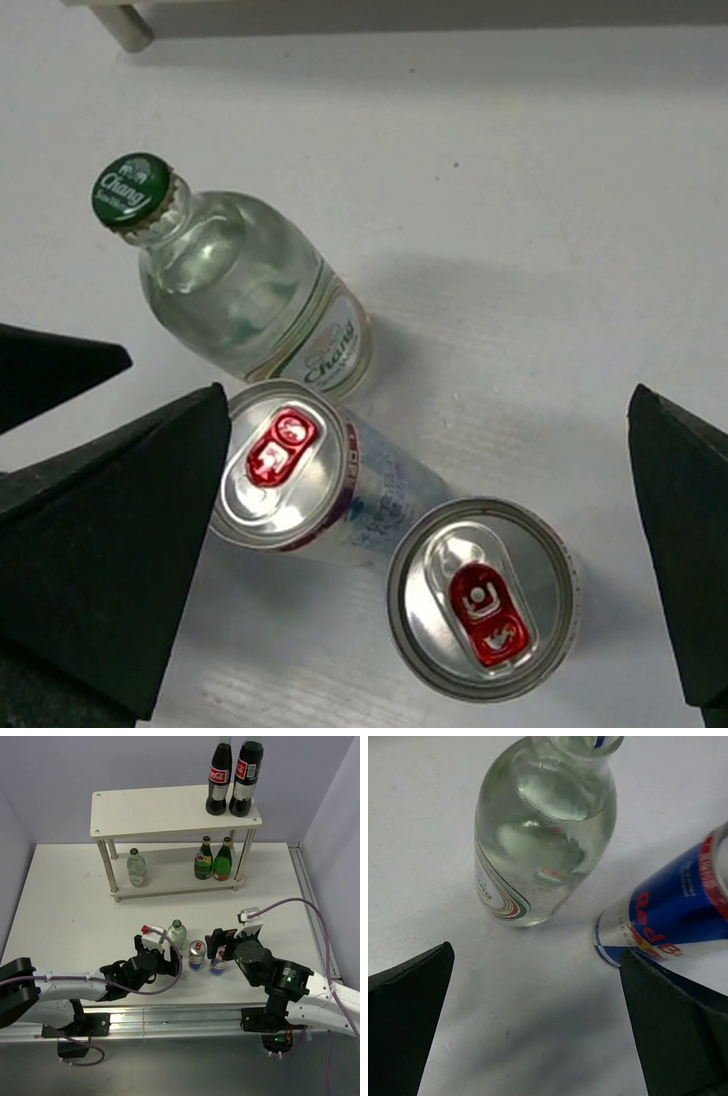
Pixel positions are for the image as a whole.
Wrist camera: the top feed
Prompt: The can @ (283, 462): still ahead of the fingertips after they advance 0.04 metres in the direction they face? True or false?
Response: False

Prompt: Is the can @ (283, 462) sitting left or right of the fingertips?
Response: From the hand's current position, the can @ (283, 462) is to the left.

